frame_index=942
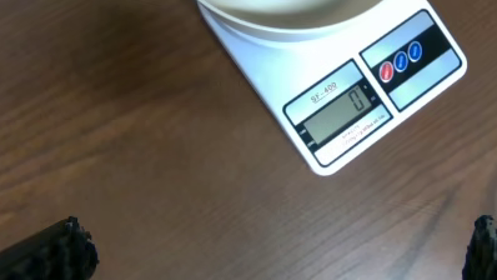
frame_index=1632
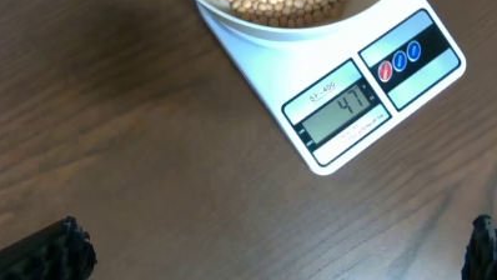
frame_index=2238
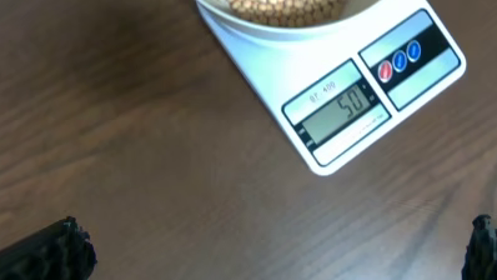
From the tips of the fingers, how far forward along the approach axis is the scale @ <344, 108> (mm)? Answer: Along the gripper's pointing direction, the scale @ <344, 108> lies ahead of the fingertips by 202 mm.
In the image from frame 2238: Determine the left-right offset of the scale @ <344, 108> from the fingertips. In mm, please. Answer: The left-right offset of the scale @ <344, 108> with respect to the end effector is 47 mm right.
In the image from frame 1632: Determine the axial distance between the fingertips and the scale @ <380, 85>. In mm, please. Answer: For the fingertips to be even with the scale @ <380, 85>, the arm must advance 215 mm.
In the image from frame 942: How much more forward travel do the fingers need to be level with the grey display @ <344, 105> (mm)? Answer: Counting only the direction the gripper points, the grey display @ <344, 105> is ahead of the jaw tips by 204 mm.
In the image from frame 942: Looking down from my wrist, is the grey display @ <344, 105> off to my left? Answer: nope
